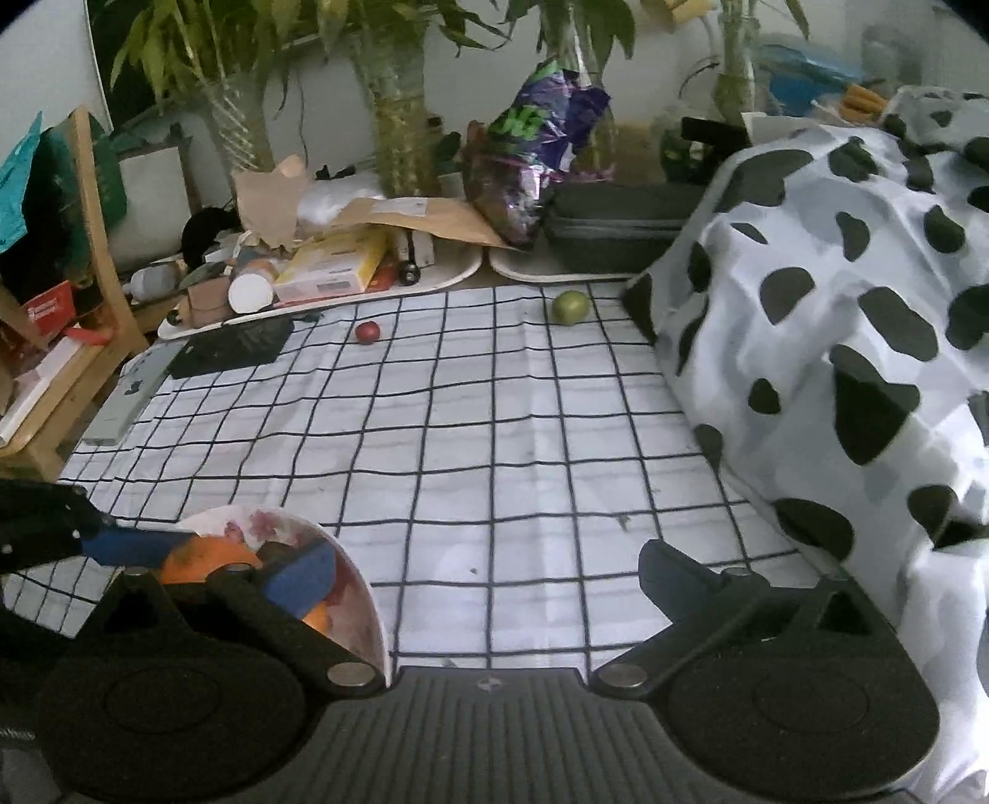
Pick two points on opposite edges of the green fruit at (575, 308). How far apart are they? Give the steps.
True span ≈ 3.6 cm
Edge pixels: (549, 308), (591, 308)
Span in the image = 591 − 549 = 42 px
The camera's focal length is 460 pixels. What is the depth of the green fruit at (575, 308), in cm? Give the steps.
Distance from the camera = focal length × true span / span in the image = 460 × 3.6 / 42 = 39.4 cm
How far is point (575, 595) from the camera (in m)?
0.216
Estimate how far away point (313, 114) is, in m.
0.849
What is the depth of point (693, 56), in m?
0.705
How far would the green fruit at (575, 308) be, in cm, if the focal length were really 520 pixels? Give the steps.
Distance from the camera = focal length × true span / span in the image = 520 × 3.6 / 42 = 44.6 cm
